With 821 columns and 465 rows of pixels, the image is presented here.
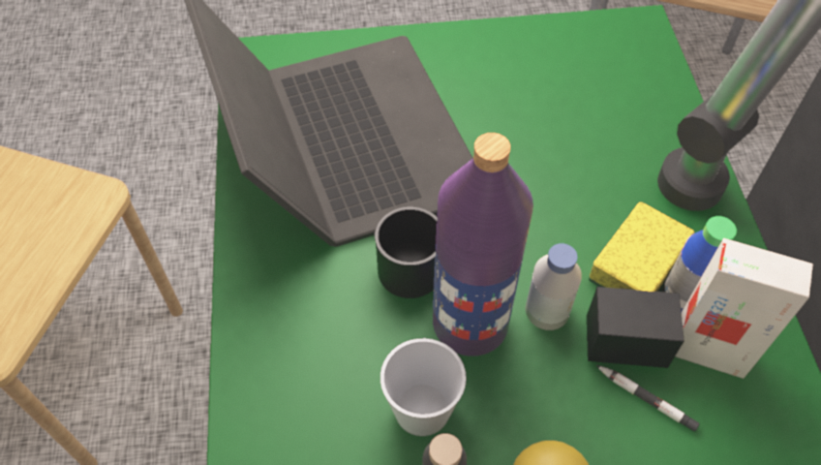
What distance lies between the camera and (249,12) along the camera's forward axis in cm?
247.2

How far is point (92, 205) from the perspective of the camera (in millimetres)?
1488

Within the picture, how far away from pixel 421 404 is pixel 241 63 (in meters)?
0.486

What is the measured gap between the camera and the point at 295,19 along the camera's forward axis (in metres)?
2.451

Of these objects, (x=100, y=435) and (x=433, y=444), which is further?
(x=100, y=435)

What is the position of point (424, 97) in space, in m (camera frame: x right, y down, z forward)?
(0.019, -0.187, 1.123)

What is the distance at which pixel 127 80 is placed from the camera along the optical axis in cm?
230.8

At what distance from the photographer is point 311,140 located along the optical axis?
107.7 cm

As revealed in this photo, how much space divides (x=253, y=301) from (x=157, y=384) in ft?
3.096

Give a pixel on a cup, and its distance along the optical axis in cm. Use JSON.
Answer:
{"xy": [422, 385], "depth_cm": 89.0}

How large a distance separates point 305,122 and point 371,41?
0.193 metres

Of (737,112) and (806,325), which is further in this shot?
(806,325)

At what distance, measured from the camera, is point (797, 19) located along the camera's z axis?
768 millimetres

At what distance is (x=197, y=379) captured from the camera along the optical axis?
179.0 cm

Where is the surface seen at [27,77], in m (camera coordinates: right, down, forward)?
(-1.095, -0.444, 2.318)

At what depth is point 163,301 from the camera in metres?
1.901

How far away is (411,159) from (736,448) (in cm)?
51.3

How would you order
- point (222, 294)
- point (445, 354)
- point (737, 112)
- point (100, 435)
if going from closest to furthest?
1. point (445, 354)
2. point (737, 112)
3. point (222, 294)
4. point (100, 435)
